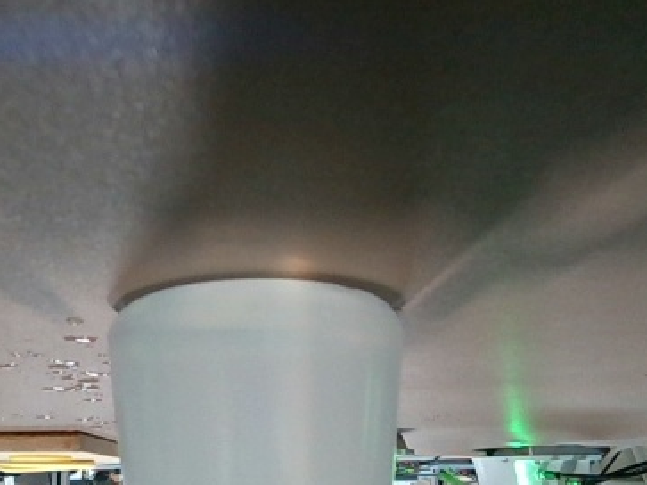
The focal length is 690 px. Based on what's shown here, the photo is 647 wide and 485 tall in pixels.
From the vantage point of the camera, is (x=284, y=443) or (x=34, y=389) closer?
(x=284, y=443)

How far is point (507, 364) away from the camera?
0.898ft

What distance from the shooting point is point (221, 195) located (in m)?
0.102

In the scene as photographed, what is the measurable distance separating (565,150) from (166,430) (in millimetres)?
94

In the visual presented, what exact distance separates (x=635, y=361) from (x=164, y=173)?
0.234m

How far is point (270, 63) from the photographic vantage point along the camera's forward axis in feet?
0.236

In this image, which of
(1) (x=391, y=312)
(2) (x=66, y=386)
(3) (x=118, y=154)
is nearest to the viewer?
(3) (x=118, y=154)

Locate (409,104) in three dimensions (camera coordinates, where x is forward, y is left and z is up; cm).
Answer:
(8.1, -1.0, 1.6)

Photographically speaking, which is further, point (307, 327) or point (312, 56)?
point (307, 327)

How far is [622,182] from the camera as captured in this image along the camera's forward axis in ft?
0.348

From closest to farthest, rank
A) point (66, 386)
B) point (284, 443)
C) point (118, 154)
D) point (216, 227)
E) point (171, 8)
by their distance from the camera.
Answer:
point (171, 8) → point (118, 154) → point (216, 227) → point (284, 443) → point (66, 386)

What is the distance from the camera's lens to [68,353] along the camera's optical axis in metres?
0.218

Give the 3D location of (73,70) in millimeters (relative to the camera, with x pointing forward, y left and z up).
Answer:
(69, 26, 18)

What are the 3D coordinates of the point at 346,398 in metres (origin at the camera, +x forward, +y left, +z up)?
(0.144, -0.005, -0.033)

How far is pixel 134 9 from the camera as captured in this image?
6.1 cm

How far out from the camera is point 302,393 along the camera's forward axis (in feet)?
0.457

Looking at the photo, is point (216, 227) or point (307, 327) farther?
point (307, 327)

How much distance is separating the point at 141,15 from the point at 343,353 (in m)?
0.097

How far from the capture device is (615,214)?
0.388 feet

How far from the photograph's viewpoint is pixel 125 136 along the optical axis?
83mm

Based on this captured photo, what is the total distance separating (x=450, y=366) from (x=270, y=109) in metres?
0.212

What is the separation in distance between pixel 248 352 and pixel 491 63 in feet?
0.272
